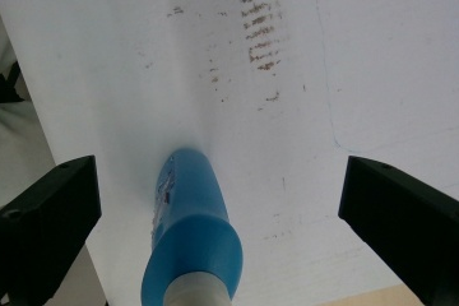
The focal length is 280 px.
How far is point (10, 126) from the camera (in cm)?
43.1
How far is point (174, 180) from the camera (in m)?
0.215
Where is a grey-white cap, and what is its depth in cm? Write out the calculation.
Position in the image: (194, 290)
Edges: (167, 288), (225, 288)
Size in the image = 225 − 167 = 58 px
Actual size ≈ 2.6 cm
Distance = focal length × actual size ÷ size in the image = 280 × 2.6 ÷ 58 = 12.6 cm
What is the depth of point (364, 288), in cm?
36.1
